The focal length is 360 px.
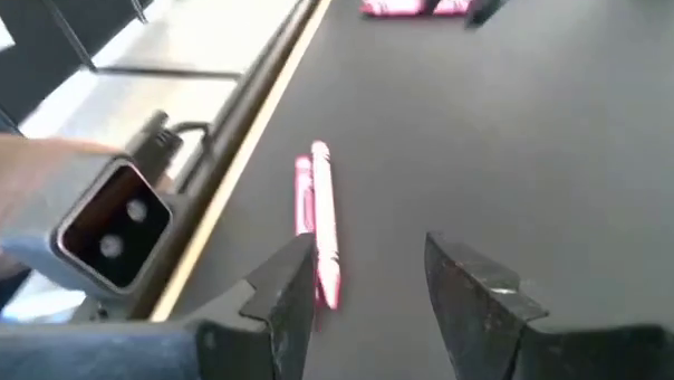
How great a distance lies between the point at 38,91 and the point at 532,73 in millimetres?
1995

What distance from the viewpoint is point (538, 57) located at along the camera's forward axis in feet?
0.833

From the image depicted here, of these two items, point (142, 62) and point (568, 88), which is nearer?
point (568, 88)

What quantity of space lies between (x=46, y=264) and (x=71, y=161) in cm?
4.0

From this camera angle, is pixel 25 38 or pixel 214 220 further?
pixel 25 38

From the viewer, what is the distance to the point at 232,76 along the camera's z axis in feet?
5.381

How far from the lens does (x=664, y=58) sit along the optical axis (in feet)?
0.785

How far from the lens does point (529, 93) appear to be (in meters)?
0.230

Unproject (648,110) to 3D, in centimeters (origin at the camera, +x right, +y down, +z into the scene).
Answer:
(18.2, -4.6, 21.0)

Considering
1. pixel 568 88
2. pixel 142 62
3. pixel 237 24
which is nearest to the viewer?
pixel 568 88

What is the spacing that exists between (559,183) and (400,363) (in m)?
0.121

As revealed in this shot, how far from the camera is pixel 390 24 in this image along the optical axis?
0.305 m

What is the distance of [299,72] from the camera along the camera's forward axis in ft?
0.888

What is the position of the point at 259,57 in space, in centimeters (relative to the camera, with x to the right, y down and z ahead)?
(-6.1, -10.4, 28.7)

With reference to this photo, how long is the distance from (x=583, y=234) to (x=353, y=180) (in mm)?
111

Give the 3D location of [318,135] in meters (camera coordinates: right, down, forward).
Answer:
(-0.011, -0.033, 0.222)

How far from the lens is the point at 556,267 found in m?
0.153

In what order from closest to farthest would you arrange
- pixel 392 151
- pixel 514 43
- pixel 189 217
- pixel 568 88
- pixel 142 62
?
pixel 189 217, pixel 392 151, pixel 568 88, pixel 514 43, pixel 142 62

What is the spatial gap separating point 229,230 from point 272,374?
129 mm

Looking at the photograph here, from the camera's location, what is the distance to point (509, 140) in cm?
20.5

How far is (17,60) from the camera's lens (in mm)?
1498

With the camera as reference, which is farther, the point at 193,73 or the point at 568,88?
the point at 193,73

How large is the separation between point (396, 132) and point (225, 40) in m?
1.892
